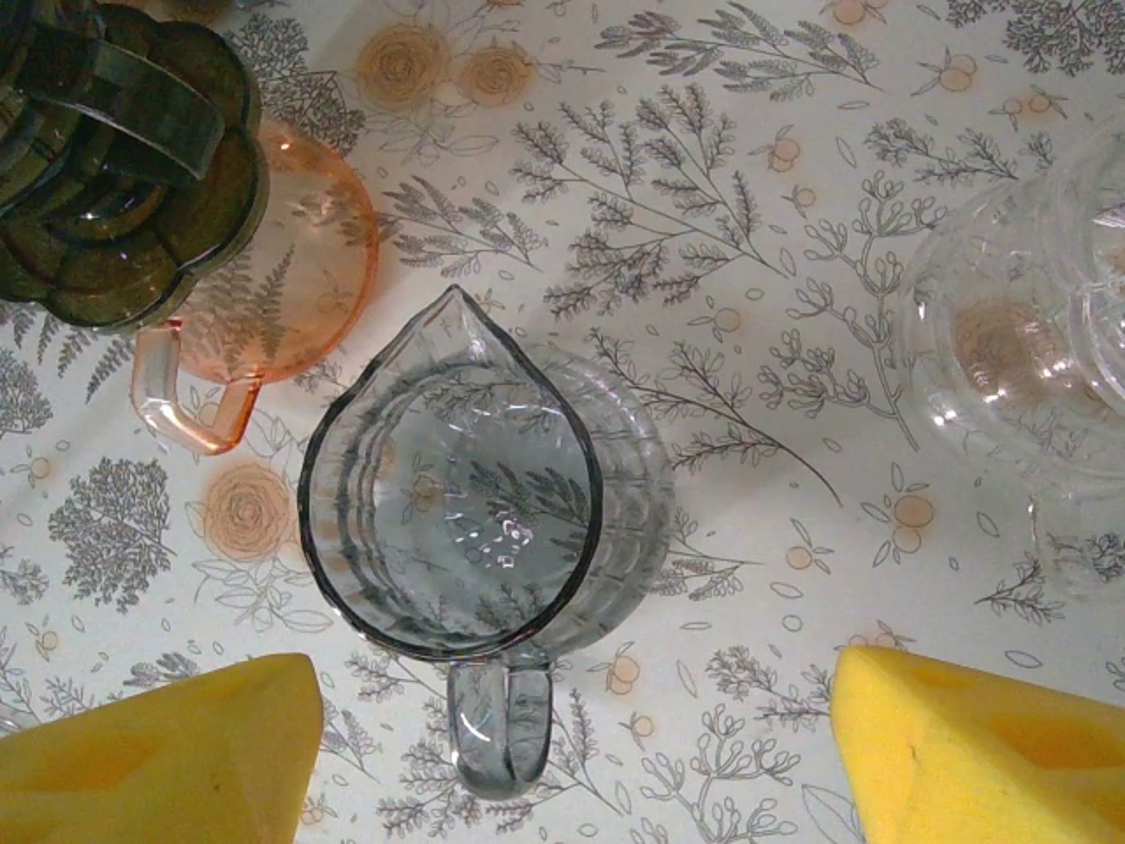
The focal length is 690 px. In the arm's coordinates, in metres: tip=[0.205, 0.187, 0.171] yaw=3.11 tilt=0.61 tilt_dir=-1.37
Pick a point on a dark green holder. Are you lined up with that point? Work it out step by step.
Dark green holder: pixel (122, 174)
Spot straight below the gripper: (637, 590)
Gap right in the image ≈ -0.126 m
Gap up in the image ≈ 0.114 m
Image right, in the arm's axes = (cos(yaw), sin(yaw)) = (cos(3.11), sin(3.11)) = (-1.000, 0.032)
Image up, in the arm's axes = (-sin(yaw), cos(yaw)) = (-0.032, -1.000)
Move = gap right × image right + gap up × image up = -0.126 × (-1.000, 0.032) + 0.114 × (-0.032, -1.000) = (0.122, -0.118) m
Goal = tip + move = (0.205, 0.187) + (0.122, -0.118) = (0.327, 0.069) m
Length of the move = √(0.122² + (-0.118)²) = 0.170 m
Lined up (within 0.02 m)? 0.170 ≥ 0.02, so no
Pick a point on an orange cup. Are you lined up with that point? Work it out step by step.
Orange cup: pixel (262, 282)
Spot straight below the gripper: (637, 590)
Gap right in the image ≈ -0.153 m
Gap up in the image ≈ 0.124 m
Image right, in the arm's axes = (cos(yaw), sin(yaw)) = (cos(3.11), sin(3.11)) = (-1.000, 0.032)
Image up, in the arm's axes = (-sin(yaw), cos(yaw)) = (-0.032, -1.000)
Move = gap right × image right + gap up × image up = -0.153 × (-1.000, 0.032) + 0.124 × (-0.032, -1.000) = (0.149, -0.129) m
Goal = tip + move = (0.205, 0.187) + (0.149, -0.129) = (0.354, 0.058) m
Length of the move = √(0.149² + (-0.129)²) = 0.197 m
Lined up (within 0.02 m)? 0.197 ≥ 0.02, so no
